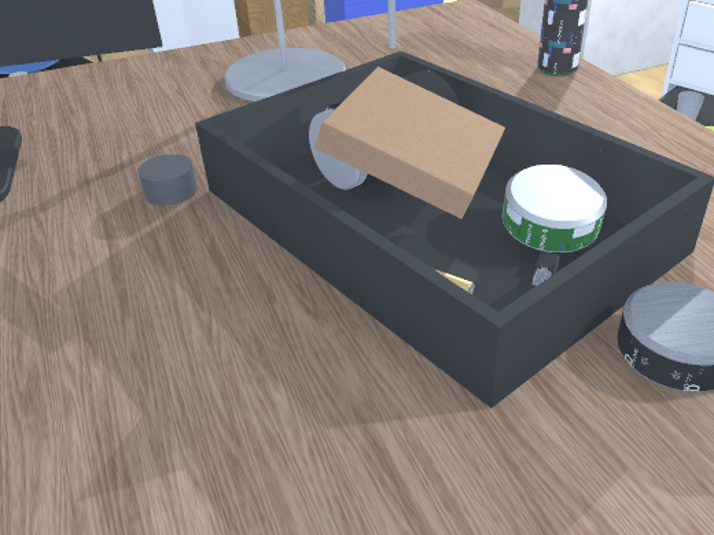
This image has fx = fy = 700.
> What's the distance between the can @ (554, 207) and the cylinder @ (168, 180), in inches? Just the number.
14.2
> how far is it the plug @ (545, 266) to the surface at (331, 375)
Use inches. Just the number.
7.8
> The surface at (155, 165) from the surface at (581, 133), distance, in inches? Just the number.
16.1
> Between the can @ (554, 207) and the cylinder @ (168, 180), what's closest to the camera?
can
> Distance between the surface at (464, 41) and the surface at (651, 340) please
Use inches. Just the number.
26.0
